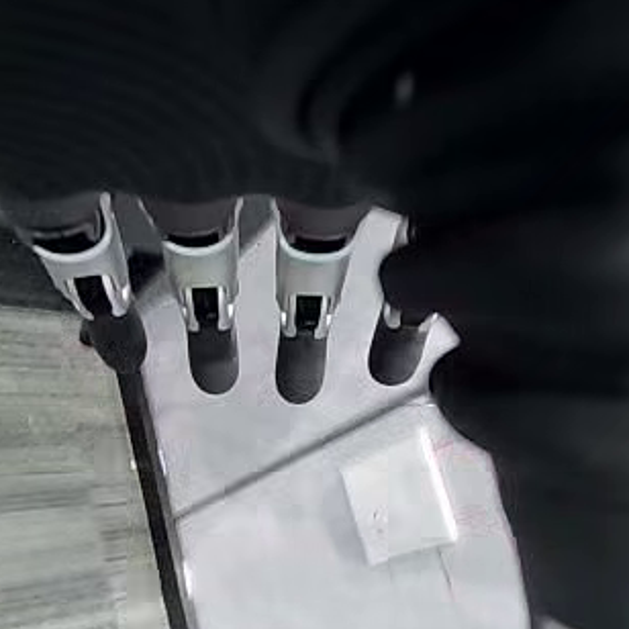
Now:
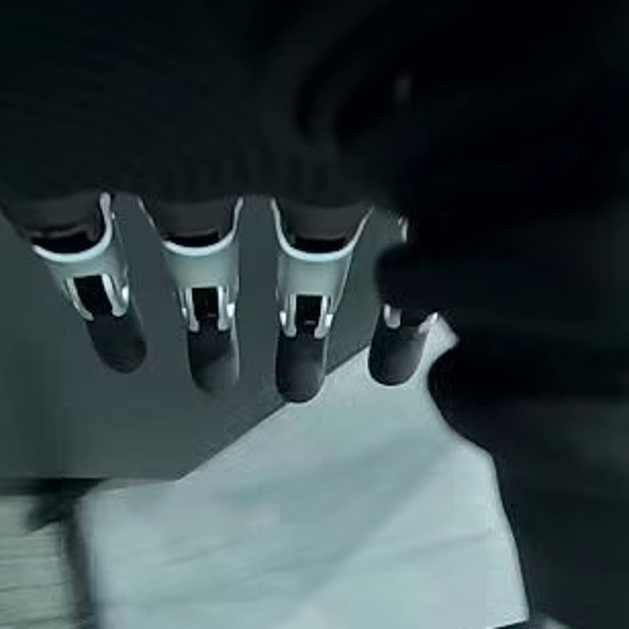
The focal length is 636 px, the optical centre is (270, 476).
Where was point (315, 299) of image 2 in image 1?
on the gripper
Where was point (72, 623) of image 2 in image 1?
[125, 431]
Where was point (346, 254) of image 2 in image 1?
on the gripper
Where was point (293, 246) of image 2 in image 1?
on the gripper
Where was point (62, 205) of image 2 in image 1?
on the gripper
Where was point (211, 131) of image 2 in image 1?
on the gripper
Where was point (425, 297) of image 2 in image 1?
on the gripper
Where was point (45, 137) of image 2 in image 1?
on the gripper
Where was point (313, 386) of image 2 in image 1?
on the gripper
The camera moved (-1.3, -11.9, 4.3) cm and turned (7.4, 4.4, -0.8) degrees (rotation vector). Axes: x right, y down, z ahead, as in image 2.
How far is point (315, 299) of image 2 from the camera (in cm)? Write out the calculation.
Same point in image 1: it moves with the camera, so can't triangulate
Depth ≈ 15.3 cm
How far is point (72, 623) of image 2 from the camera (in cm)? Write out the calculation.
Same point in image 1: (125, 431)
Lens distortion: small
With the camera's turn undone = (125, 431) rotated by (-7.4, -4.4, 0.8) degrees = (73, 511)
Shift in y = 511 − 623 = -112 px
Pixels from centre = 511 − 476 = 35 px
Depth = (focal length × move down − pixels from centre × move ahead) / shift = (636 × (-11.9) − 35 × 4.3) / (-112) = (-7568.4 − 150.5) / (-112) = -7718.9 / (-112) = 68.9 cm
